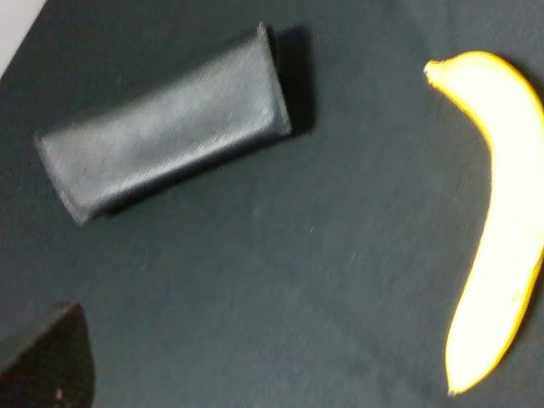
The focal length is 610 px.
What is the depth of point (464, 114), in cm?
36.7
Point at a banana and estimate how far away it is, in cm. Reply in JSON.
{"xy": [486, 88], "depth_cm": 34.0}
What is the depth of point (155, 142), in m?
0.392
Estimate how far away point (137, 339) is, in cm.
41.1
